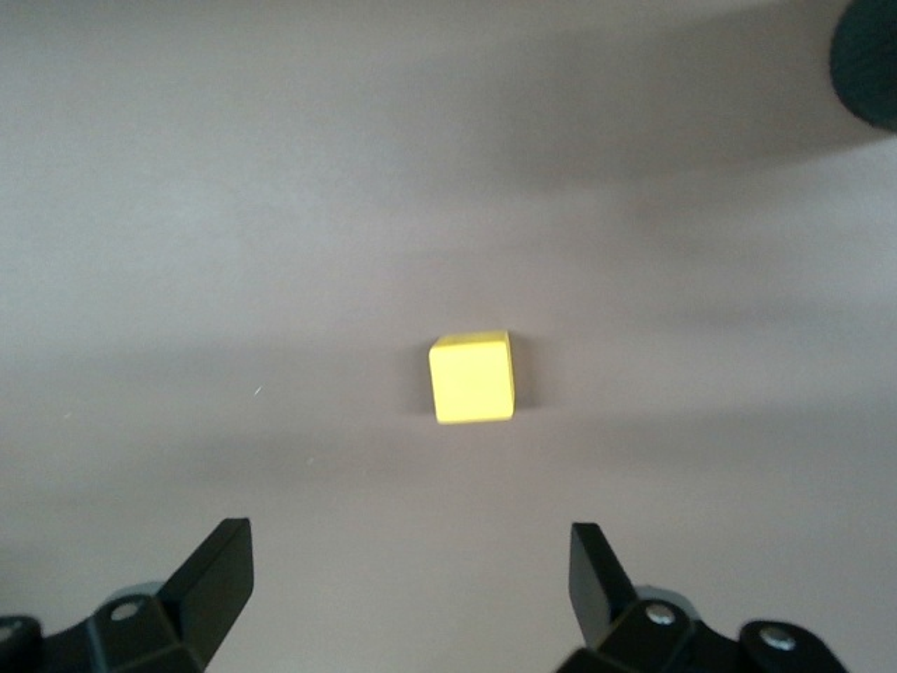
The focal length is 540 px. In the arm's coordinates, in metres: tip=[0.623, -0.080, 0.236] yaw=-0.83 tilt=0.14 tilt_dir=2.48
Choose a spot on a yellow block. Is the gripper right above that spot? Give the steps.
Yellow block: at (471, 372)
Where the gripper would land: (472, 392)
Error right in the image ≈ 0.001 m
Error up in the image ≈ 0.013 m
Image right, in the arm's axes = (cos(yaw), sin(yaw)) = (cos(-0.83), sin(-0.83)) = (0.675, -0.738)
Image up, in the arm's axes = (-sin(yaw), cos(yaw)) = (0.738, 0.675)
Move = error right × image right + error up × image up = 0.001 × (0.675, -0.738) + 0.013 × (0.738, 0.675) = (0.010, 0.008) m
New position = tip + move = (0.623, -0.080) + (0.010, 0.008) = (0.633, -0.072) m
Distance to move = √(0.010² + 0.008²) = 0.013 m
Lined up (within 0.02 m)? 0.013 < 0.02, so yes
